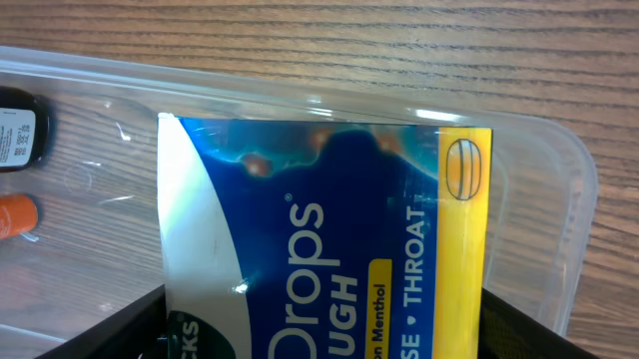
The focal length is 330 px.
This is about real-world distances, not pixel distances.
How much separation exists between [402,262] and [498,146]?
0.142m

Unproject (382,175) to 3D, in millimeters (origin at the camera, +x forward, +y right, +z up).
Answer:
(68, 14, 1)

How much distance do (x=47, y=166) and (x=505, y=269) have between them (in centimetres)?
30.1

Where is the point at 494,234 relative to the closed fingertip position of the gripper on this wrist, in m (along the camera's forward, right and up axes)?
(0.089, 0.102, 0.002)

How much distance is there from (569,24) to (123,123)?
26.2cm

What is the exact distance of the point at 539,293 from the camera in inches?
7.26

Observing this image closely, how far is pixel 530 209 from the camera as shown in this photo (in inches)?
7.07

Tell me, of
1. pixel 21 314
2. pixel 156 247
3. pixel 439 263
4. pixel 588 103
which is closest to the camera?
pixel 439 263

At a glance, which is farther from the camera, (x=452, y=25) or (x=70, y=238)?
(x=70, y=238)

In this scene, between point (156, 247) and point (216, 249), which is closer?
point (216, 249)

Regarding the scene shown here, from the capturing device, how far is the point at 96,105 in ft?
0.682

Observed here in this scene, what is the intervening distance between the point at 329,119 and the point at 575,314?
0.180m

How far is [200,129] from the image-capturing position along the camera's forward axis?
7.1 centimetres

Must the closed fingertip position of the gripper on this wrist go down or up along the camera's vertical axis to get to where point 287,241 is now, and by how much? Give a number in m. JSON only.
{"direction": "up", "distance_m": 0.021}

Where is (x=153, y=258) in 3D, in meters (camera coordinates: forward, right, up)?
(0.216, -0.110, -0.054)

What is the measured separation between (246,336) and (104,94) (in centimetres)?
20.2

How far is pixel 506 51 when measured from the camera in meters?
0.171

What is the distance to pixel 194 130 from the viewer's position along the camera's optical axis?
7.2 cm

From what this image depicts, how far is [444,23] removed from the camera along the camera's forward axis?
0.174m

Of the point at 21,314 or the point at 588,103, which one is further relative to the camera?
the point at 21,314

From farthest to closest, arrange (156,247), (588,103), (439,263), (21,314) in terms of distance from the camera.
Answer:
1. (21,314)
2. (156,247)
3. (588,103)
4. (439,263)

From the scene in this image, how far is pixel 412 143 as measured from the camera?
6.7cm

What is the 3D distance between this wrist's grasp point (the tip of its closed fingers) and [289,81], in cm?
13.2

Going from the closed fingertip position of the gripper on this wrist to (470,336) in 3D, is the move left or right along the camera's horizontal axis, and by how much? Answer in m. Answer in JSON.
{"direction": "right", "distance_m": 0.033}

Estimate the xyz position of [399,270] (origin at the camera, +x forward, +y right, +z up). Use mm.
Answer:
(68, 17, -19)

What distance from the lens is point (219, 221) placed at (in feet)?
0.234

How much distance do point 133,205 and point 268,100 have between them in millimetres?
115
